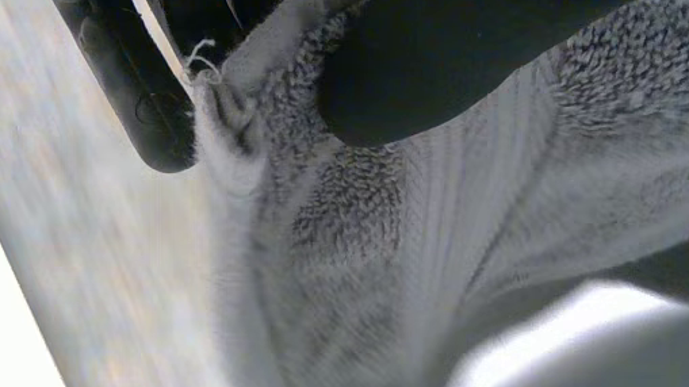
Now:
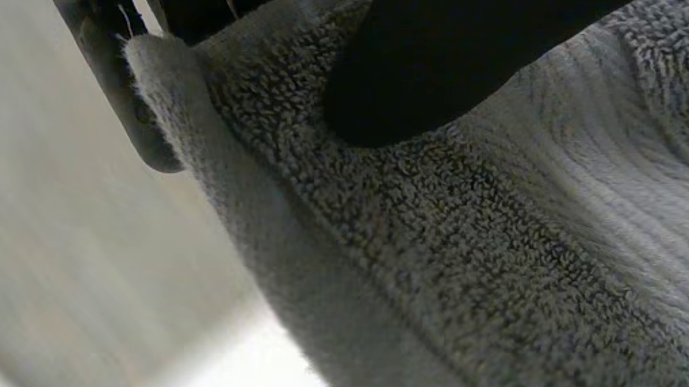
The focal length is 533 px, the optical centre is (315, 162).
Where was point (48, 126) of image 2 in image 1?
[179, 205]
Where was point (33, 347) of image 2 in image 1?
out of view
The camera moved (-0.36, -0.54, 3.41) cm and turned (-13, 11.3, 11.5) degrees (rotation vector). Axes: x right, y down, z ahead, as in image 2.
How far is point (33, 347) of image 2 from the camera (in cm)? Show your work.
Match in image 1: out of view, so can't triangulate
Estimated depth: about 55.3 cm
